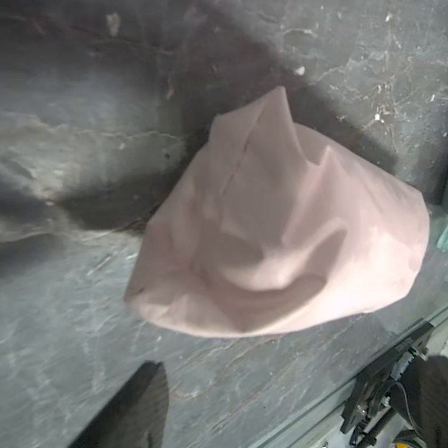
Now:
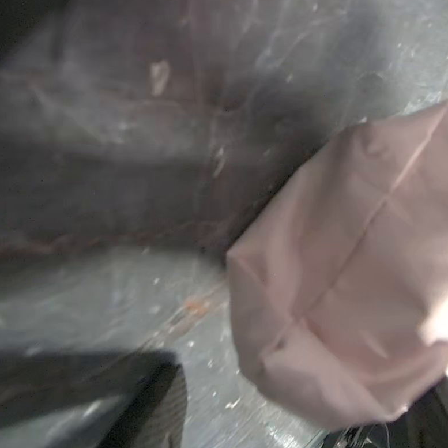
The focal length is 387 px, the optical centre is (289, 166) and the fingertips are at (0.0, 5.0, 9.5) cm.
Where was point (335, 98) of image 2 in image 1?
[265, 48]
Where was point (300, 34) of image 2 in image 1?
out of view
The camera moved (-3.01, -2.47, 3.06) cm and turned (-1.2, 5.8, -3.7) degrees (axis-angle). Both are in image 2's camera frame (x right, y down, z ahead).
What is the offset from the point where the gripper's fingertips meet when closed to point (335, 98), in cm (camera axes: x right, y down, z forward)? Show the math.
In image 1: (265, 48)
Lens distortion: small
Corrected for the turn = (265, 48) rotated by (1.2, -5.8, 3.7) degrees = (233, 35)
Parallax in x = 233 - 335 = -102 px
Pixels from centre = 233 - 289 = -56 px
Depth = (focal length · move right - pixels from centre · move ahead) / parallax = (387 · (-3.01) - (-56) · 3.06) / (-102) = (-1164.87 - (-171.36)) / (-102) = -993.51 / (-102) = 9.7 cm
Right of the camera = (x - centre x) · depth / focal length = (335 - 289) · 9.7 / 387 = 1.2 cm
Down from the camera = (y - centre y) · depth / focal length = (98 - 166) · 9.7 / 387 = -1.7 cm
From the fingertips = (right, down, depth) - fingertips = (1.2, -1.7, 9.7) - (0.0, 5.0, 9.5) = (1.2, -6.7, 0.2) cm
Between the fingers? no
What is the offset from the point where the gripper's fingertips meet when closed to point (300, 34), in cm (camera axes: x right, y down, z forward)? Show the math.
In image 1: out of view, so can't triangulate
Estimated depth ≈ 7.6 cm
Right of the camera ≈ 0.2 cm
Down from the camera ≈ -2.4 cm
From the fingertips = (right, down, depth) - fingertips = (0.2, -2.4, 7.6) - (0.0, 5.0, 9.5) = (0.2, -7.4, -1.9) cm
Between the fingers? no
